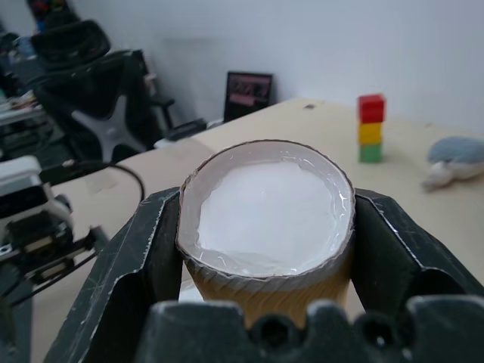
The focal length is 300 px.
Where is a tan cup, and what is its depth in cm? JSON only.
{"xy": [261, 295], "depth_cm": 7.3}
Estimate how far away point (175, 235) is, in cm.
8.4
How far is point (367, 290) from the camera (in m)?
0.077
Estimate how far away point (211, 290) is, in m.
0.079
